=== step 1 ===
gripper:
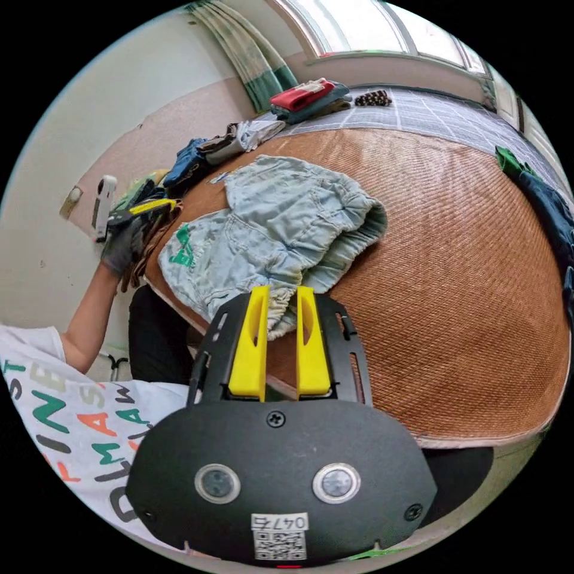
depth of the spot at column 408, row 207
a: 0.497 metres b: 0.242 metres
b
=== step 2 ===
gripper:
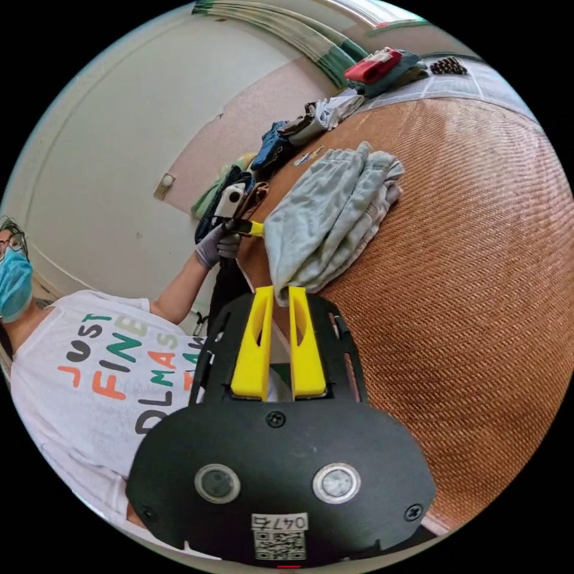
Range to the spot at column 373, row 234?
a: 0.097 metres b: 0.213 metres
b
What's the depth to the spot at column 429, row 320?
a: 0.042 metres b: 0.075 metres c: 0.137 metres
c
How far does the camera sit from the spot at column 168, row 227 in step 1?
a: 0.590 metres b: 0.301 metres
a
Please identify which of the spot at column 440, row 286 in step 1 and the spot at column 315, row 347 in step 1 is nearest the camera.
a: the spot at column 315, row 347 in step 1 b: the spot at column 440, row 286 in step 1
a
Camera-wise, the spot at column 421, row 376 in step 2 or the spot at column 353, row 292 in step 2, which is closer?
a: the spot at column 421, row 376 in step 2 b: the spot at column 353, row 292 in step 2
a
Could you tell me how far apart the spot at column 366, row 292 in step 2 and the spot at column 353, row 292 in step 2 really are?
0.020 metres
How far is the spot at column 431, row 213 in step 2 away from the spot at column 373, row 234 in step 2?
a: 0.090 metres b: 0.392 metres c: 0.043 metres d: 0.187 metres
a
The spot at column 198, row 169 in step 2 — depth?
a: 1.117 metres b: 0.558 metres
a
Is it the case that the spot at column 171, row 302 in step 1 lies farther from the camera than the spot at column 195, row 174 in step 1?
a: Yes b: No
b
